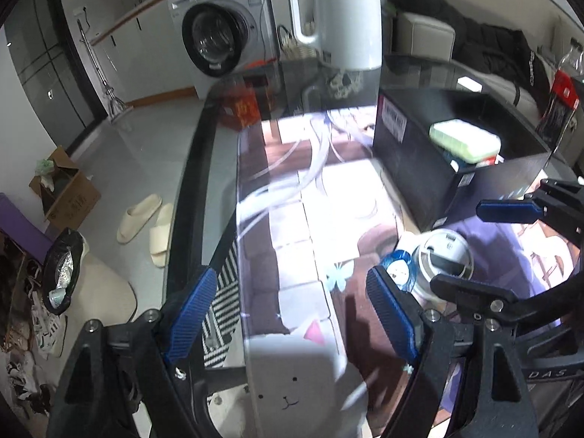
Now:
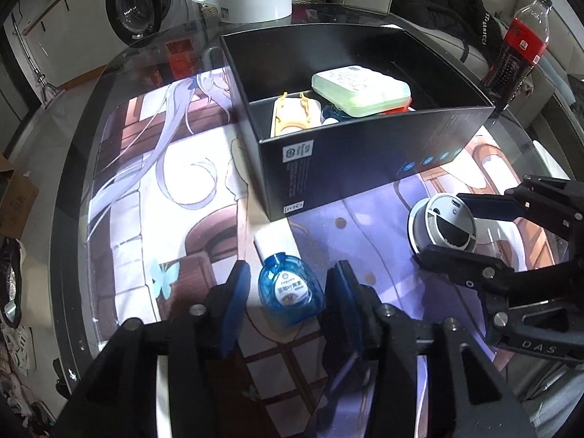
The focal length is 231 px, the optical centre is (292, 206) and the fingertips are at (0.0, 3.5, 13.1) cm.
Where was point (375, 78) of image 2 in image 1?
[476, 133]
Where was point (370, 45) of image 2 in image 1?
[465, 104]
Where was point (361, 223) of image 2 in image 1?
[475, 237]
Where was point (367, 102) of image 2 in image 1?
[477, 152]
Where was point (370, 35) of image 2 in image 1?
[465, 97]
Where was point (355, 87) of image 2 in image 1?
[466, 140]
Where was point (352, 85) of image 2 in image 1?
[463, 138]
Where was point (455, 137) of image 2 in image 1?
[526, 178]
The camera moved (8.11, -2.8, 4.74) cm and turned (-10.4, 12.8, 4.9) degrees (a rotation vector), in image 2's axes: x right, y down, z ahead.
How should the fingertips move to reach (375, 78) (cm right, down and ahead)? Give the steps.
Match in image 1: (476, 133)
Lens distortion: too large to triangulate
Estimated depth ~ 14.7 cm
Right of the camera ~ 6.3 cm
Down from the camera ~ -9.8 cm
From the fingertips = (right, down, depth) - fingertips = (6.3, -9.8, 14.7) - (0.0, 3.5, 13.1) = (6.3, -13.3, 1.6) cm
Between the fingers? no
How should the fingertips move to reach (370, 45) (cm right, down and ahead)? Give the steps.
Match in image 1: (465, 104)
Lens distortion: too large to triangulate
Estimated depth ~ 16.6 cm
Right of the camera ~ 7.3 cm
Down from the camera ~ -14.9 cm
From the fingertips = (right, down, depth) - fingertips = (7.3, -14.9, 16.6) - (0.0, 3.5, 13.1) = (7.3, -18.4, 3.5) cm
Between the fingers? no
